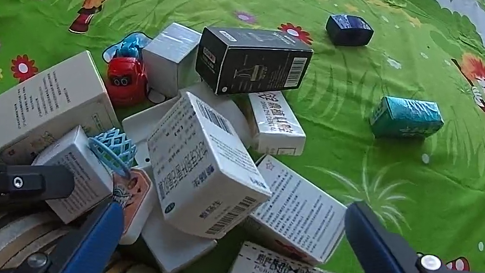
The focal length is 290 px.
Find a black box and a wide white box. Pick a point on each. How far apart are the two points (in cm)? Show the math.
Black box: at (236, 60), depth ≈ 19.3 cm
Wide white box: at (208, 180), depth ≈ 11.8 cm
Offset across the image ≈ 6.7 cm
Depth offset = 19.3 − 11.8 = 7.5 cm
Straight-line distance = √(offset across the image² + depth offset²) = √(6.7² + 7.5²) = 10.1 cm
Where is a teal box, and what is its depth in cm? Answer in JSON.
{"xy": [397, 117], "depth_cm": 21.5}
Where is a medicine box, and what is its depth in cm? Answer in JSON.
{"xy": [301, 222], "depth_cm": 15.4}
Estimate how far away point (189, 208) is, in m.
0.122
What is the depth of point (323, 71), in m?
0.274
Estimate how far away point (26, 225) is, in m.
0.135
